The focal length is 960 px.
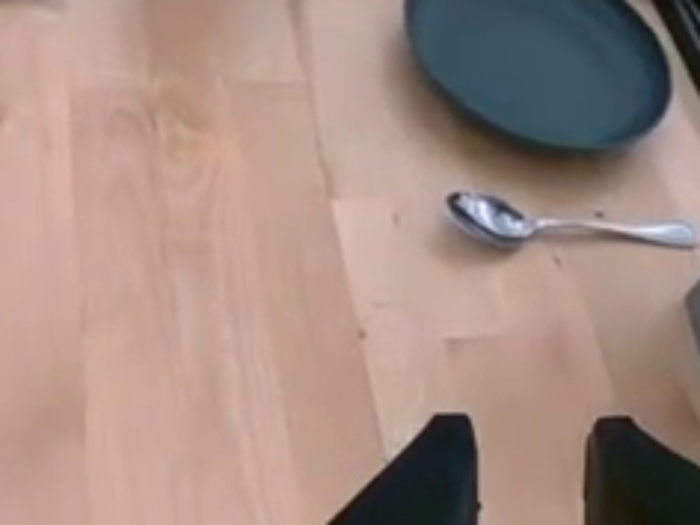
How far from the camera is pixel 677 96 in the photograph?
27.33 inches

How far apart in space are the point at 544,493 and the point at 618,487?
0.42m

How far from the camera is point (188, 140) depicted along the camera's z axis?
1.862 feet

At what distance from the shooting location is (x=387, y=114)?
61.5 cm

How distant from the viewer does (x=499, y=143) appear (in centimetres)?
62.3

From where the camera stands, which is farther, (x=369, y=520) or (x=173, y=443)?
(x=173, y=443)

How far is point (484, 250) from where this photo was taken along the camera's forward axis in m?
0.57

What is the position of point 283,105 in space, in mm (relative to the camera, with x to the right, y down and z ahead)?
(-39, -97, 600)

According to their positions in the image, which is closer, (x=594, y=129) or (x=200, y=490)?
(x=200, y=490)

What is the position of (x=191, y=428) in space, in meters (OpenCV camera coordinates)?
(-0.074, 0.080, 0.465)

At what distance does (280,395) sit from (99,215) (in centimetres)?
14.0

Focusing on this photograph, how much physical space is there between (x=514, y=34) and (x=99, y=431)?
0.40 meters

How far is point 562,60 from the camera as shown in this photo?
26.37 inches

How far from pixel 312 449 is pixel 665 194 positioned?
0.31m

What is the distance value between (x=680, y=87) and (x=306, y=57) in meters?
0.28

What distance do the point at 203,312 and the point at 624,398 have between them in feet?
0.78

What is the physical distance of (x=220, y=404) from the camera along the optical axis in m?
0.47

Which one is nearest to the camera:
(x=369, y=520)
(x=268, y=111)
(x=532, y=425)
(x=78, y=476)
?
(x=369, y=520)

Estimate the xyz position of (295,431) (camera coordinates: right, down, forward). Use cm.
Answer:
(-2.6, 8.3, 47.5)

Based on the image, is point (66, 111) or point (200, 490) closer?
point (200, 490)

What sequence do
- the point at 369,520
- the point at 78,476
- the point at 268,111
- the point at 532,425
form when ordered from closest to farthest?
the point at 369,520 → the point at 78,476 → the point at 532,425 → the point at 268,111

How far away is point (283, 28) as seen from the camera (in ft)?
2.10

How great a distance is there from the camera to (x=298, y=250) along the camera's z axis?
538 millimetres
